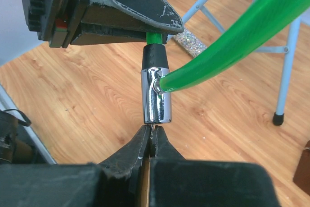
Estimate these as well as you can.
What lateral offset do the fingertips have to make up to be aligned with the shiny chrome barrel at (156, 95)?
Right by 0.006 m.
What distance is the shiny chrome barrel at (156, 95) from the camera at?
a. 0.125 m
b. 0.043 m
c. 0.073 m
a.
